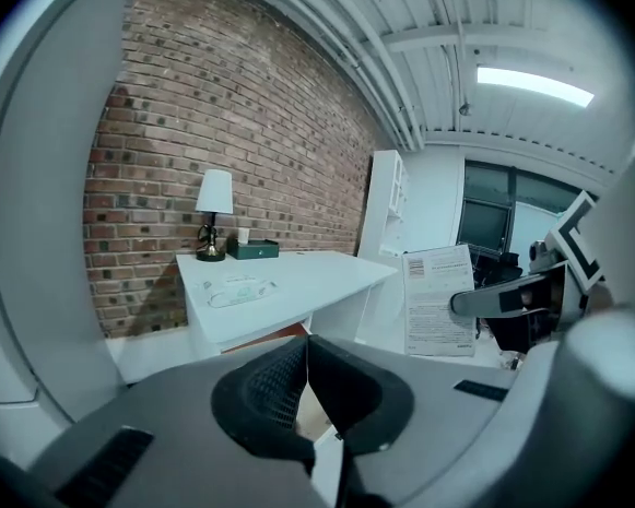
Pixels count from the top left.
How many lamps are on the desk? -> There is one lamp on the desk.
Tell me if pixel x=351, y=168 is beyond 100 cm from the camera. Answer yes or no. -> yes
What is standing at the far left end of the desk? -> It is a table lamp with a white shade and a dark base.
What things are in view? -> Lamp, white desk, green box, plastic packet, printed paper, shelf, brick wall, window, grippers.
